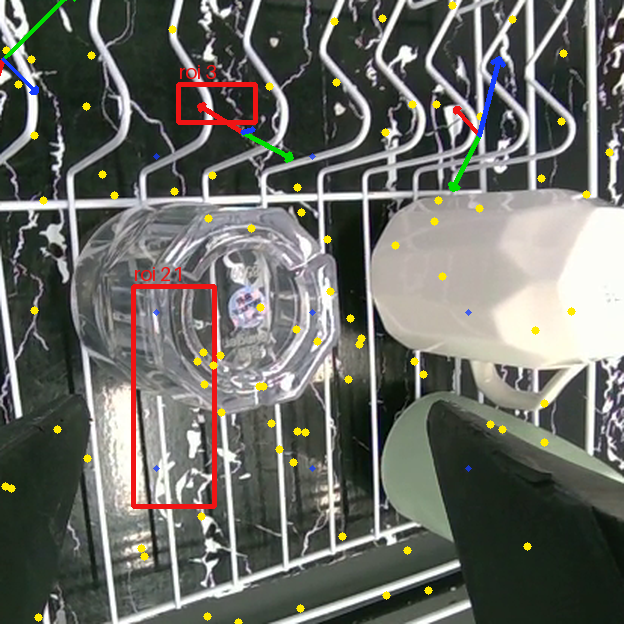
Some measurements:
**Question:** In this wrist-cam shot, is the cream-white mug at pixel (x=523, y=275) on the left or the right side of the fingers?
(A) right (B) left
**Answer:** (A) right

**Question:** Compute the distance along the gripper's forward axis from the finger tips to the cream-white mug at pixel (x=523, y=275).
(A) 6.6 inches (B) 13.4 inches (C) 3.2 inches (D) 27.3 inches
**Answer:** (C) 3.2 inches

